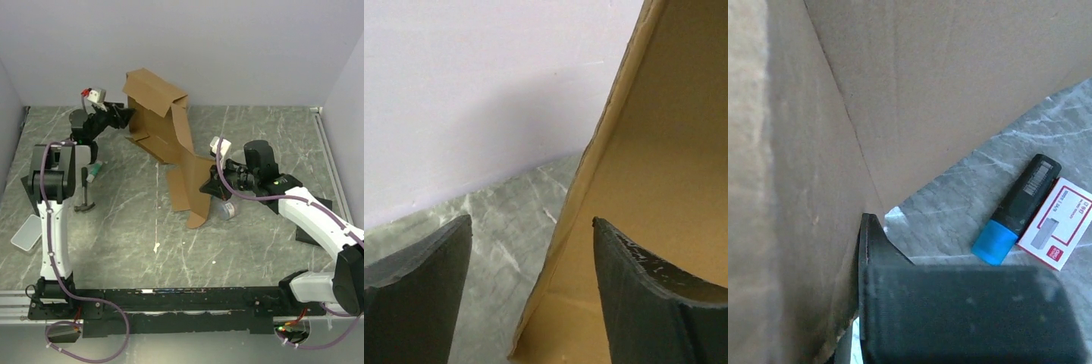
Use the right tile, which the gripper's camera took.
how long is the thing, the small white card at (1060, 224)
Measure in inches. 2.7 inches
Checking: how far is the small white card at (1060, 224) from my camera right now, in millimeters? 265 millimeters
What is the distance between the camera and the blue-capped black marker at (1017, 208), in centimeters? 27.5 centimeters
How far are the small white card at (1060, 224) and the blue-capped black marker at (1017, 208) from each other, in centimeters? 3.5 centimeters
